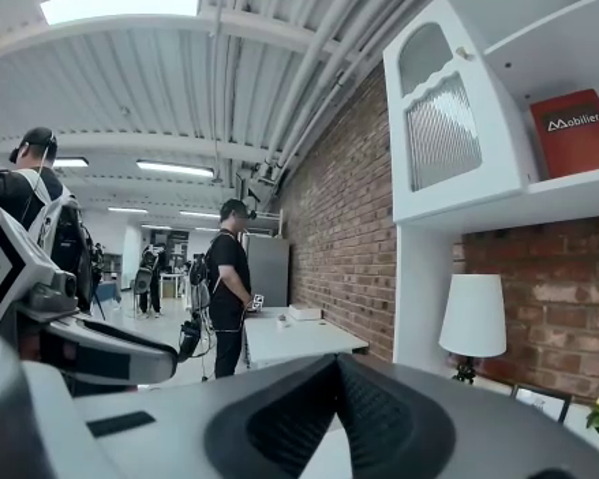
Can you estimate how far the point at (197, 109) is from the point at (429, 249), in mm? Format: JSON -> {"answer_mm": 2945}
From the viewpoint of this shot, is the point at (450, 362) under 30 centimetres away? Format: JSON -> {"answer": false}
